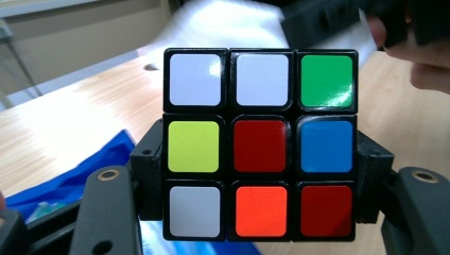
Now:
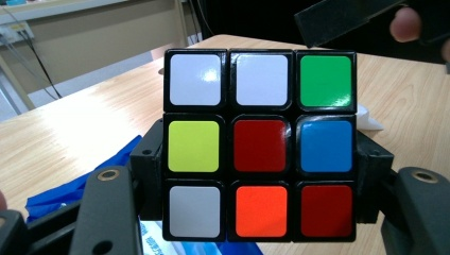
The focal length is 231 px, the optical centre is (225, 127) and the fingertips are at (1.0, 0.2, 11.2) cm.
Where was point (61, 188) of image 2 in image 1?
[39, 187]
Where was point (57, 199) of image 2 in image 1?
[36, 198]
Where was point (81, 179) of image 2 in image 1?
[61, 177]
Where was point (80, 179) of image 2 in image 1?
[60, 177]
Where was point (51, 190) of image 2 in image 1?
[29, 190]
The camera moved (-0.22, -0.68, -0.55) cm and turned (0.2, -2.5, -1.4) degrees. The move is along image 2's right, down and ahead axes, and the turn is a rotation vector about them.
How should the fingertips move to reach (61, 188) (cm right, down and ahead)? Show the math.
Match in image 1: (39, 187)
Lens distortion: small
With the camera's turn undone = (39, 187) rotated by (-0.2, 2.5, 1.4) degrees = (54, 182)
Parallax in x = 54 - 61 = -7 px, too small to triangulate
Depth by eye ≈ 20.5 cm
Right of the camera ≈ -14.7 cm
Down from the camera ≈ 5.5 cm
Offset = (right, down, depth) - fingertips = (-14.7, 5.5, 20.5) - (1.0, 0.2, 11.2) = (-15.7, 5.3, 9.3) cm
If I closed now, would that point be between the fingertips? no
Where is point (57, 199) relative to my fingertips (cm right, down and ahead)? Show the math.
Match in image 1: (36, 198)
Lens distortion: small
With the camera's turn undone = (36, 198) rotated by (-0.2, 2.5, 1.4) degrees = (50, 192)
Parallax in x = 50 - 57 = -7 px, too small to triangulate
Depth by eye ≈ 19.5 cm
Right of the camera = (x - centre x) × depth / focal length = (57 - 225) × 19.5 / 231 = -14.2 cm
Down from the camera = (y - centre y) × depth / focal length = (199 - 127) × 19.5 / 231 = 6.1 cm
Offset = (right, down, depth) - fingertips = (-14.2, 6.1, 19.5) - (1.0, 0.2, 11.2) = (-15.2, 5.9, 8.3) cm
If I closed now, would that point be between the fingertips? no
